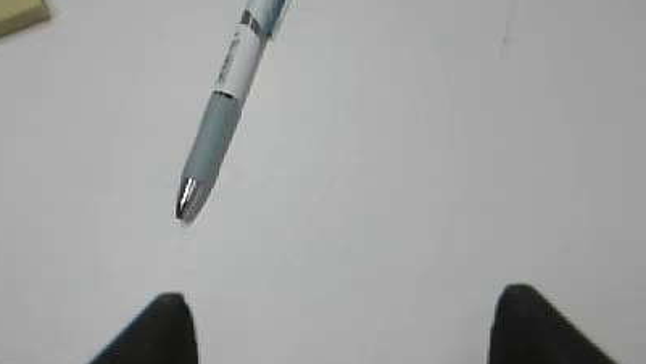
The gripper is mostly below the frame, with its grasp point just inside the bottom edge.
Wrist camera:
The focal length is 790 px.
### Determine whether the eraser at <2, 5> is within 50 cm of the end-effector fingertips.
Yes.

